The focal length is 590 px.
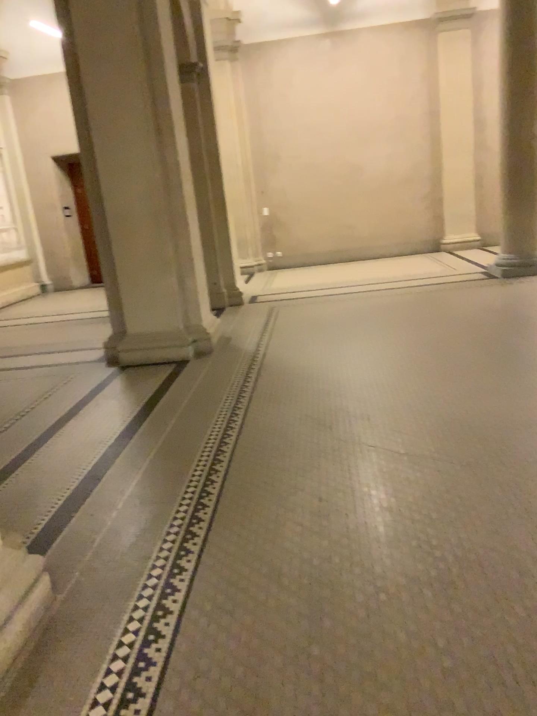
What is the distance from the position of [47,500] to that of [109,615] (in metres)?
1.08

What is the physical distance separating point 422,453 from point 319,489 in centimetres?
64

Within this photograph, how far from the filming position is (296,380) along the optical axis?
4590 millimetres

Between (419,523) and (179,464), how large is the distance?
143cm

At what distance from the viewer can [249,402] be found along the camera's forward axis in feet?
13.9

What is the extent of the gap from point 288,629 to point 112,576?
799 mm

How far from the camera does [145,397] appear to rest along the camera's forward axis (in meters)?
4.60

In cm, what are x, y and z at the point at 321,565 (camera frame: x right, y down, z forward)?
(21, 83, 231)

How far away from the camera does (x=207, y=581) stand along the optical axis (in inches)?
90.5

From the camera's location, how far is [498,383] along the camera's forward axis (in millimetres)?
4059

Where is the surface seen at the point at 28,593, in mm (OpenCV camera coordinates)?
(-833, 845, 2070)

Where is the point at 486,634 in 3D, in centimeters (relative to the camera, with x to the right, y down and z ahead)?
(69, 89, 186)

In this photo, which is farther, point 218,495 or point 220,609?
point 218,495

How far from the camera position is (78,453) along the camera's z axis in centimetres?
367

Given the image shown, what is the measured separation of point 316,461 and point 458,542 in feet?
3.30

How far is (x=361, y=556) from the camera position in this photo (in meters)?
2.33

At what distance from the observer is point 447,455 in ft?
10.1

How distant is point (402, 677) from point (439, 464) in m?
1.40

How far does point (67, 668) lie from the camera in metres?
1.92
